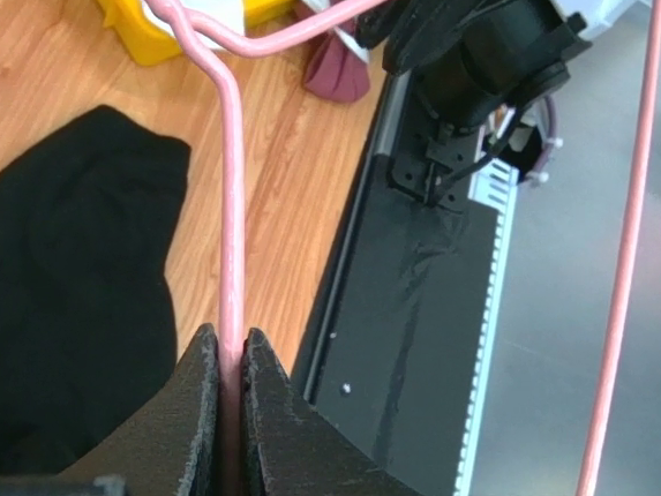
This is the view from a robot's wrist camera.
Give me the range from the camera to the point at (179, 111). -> 21.2 in
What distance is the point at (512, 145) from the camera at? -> 26.5 in
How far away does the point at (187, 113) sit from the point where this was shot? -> 21.3 in
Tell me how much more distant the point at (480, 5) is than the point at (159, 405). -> 4.4 in
